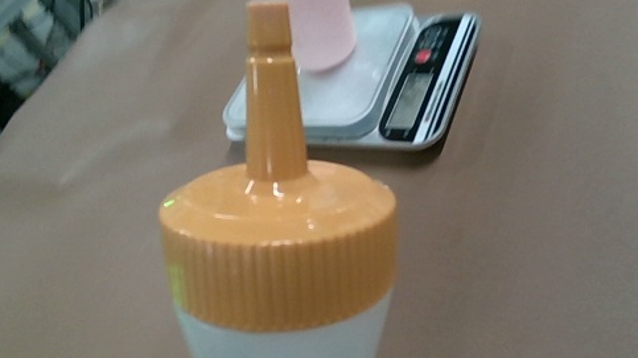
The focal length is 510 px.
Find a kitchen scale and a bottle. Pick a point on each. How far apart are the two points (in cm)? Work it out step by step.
Kitchen scale: pixel (390, 97), depth: about 39.6 cm
Bottle: pixel (282, 241), depth: about 8.9 cm
Offset in the image plane: about 10.4 cm
Depth offset = 39.6 - 8.9 = 30.7 cm
Straight-line distance = sqrt(offset in the image plane^2 + depth offset^2) = sqrt(10.4^2 + 30.7^2) = 32.4 cm
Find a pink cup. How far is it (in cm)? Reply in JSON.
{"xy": [317, 3], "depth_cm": 37.1}
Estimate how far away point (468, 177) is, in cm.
35.3
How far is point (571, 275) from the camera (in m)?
0.286
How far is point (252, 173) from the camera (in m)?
0.107
